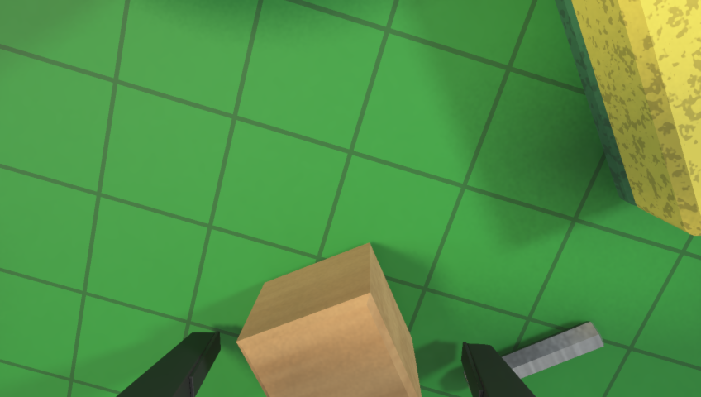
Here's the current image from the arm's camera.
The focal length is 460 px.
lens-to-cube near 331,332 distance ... 8 cm
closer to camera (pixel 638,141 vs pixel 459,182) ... pixel 638,141
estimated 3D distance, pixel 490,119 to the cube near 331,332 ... 6 cm
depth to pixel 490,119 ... 10 cm
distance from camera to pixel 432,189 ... 10 cm
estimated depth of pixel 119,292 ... 11 cm
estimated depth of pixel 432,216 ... 11 cm
